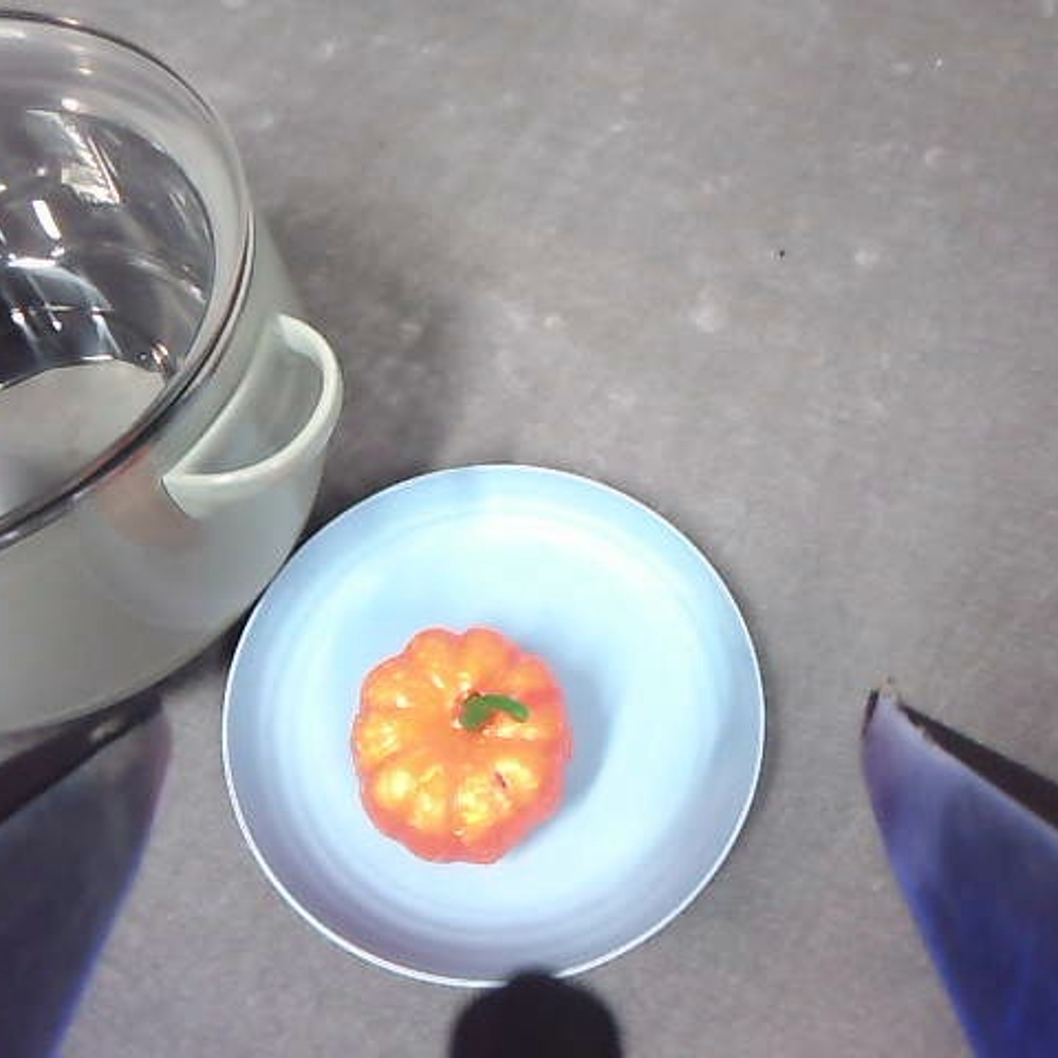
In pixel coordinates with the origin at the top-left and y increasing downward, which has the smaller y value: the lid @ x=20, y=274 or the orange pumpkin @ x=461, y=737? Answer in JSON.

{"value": "the lid"}

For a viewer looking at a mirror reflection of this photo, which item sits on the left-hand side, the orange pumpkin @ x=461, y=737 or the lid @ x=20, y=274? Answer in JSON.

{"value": "the orange pumpkin"}

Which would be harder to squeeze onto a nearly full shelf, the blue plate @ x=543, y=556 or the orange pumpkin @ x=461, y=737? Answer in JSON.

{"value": "the blue plate"}

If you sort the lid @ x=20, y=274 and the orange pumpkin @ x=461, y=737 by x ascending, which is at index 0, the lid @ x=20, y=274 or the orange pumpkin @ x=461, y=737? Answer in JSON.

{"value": "the lid"}

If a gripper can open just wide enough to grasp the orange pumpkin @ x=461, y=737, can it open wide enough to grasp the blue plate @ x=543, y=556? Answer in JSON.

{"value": "no"}

